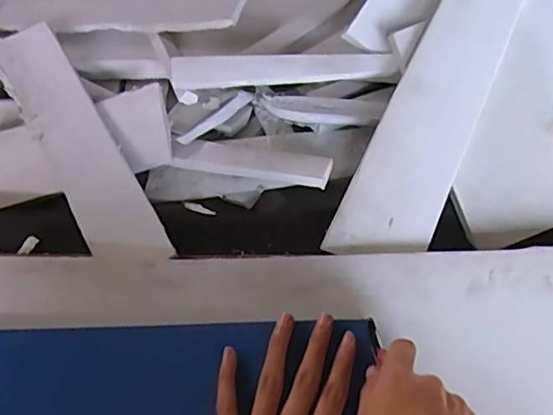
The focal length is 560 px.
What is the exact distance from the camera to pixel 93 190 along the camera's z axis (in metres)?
0.474

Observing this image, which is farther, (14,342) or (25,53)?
(25,53)

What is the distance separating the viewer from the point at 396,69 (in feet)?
1.580

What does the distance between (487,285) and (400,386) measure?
13.3 centimetres

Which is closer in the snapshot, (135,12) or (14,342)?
(14,342)

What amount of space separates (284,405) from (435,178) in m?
0.213

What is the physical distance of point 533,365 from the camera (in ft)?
1.316

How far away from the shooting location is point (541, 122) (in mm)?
468

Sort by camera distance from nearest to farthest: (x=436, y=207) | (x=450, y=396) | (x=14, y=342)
1. (x=450, y=396)
2. (x=14, y=342)
3. (x=436, y=207)

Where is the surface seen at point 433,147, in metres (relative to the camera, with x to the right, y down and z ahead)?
(0.127, -0.049, 0.454)

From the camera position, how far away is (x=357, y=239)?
442mm

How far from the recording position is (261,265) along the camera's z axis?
16.65 inches

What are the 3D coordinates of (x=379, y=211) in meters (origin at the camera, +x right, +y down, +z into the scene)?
(0.082, 0.003, 0.447)

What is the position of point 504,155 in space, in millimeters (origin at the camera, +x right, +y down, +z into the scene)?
(186, -42, 460)

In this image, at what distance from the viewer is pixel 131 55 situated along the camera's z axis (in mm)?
550

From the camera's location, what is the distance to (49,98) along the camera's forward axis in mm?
505

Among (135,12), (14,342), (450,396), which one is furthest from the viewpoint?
(135,12)

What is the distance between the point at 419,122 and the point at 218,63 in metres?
0.174

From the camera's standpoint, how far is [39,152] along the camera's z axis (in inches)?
19.35

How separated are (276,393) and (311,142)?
22.7 cm

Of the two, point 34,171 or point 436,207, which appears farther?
point 34,171

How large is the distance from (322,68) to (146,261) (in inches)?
8.58

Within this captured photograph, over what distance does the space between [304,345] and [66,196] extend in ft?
0.795
